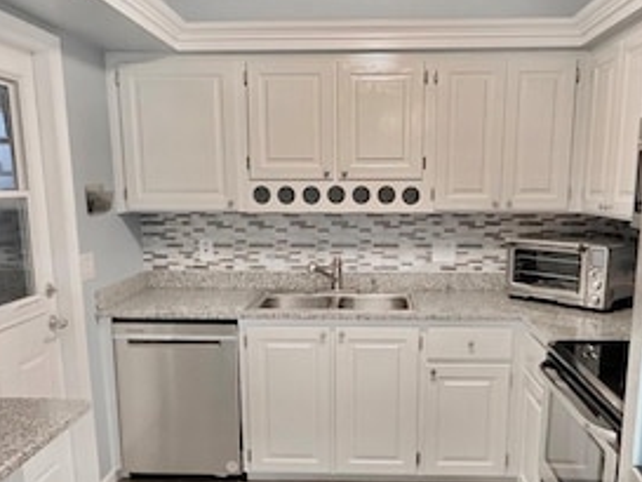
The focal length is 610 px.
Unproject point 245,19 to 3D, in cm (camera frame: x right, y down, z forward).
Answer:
(-37, -109, 326)

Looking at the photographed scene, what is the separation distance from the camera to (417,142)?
318 cm

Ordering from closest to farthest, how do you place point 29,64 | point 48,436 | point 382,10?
point 48,436 → point 29,64 → point 382,10

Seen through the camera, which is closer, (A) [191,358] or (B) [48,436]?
(B) [48,436]

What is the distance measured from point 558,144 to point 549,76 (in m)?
0.34

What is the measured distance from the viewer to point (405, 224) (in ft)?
11.5

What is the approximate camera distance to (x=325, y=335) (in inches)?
118

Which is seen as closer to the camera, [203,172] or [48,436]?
[48,436]

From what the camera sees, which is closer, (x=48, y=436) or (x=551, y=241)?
(x=48, y=436)

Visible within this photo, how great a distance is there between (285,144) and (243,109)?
28 cm

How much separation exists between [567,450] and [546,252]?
1.21 m

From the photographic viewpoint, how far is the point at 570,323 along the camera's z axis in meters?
2.69

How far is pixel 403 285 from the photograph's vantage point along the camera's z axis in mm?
3521

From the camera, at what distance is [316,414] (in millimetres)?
3032

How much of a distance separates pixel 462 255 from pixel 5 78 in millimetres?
2375

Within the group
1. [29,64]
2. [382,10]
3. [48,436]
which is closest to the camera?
[48,436]

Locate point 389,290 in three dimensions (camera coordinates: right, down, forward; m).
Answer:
(0.41, 0.31, 3.52)

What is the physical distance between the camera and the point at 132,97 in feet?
10.8

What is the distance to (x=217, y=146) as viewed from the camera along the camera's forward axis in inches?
128

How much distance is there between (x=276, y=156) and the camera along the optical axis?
324 cm

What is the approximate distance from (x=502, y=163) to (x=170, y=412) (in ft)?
6.98

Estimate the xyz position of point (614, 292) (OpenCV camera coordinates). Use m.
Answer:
(1.40, 0.26, 2.81)

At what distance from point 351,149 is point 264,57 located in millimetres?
628
